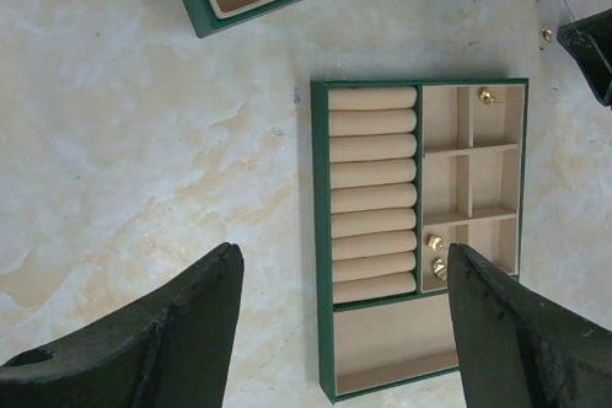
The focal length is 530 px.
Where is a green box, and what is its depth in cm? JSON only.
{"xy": [382, 313], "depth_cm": 38.8}
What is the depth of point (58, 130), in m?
0.292
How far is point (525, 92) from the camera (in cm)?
37.8
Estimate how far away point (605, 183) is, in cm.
45.1
